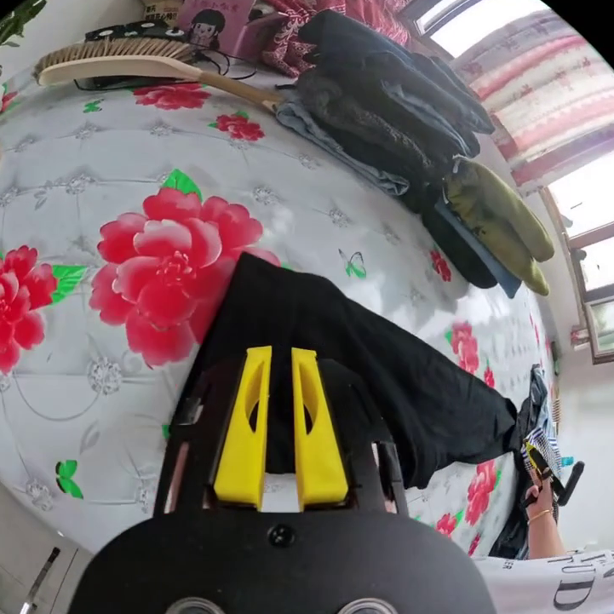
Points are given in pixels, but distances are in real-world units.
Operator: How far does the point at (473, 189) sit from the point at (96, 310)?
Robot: It comes to 695 millimetres.
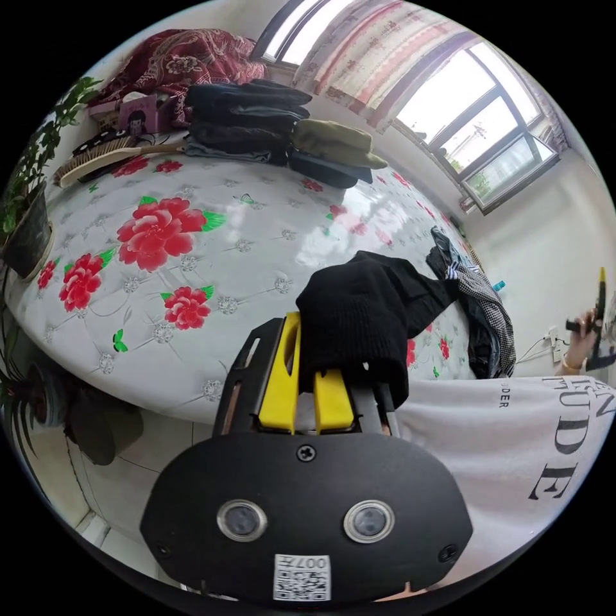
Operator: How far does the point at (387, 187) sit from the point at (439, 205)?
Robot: It comes to 1517 millimetres.
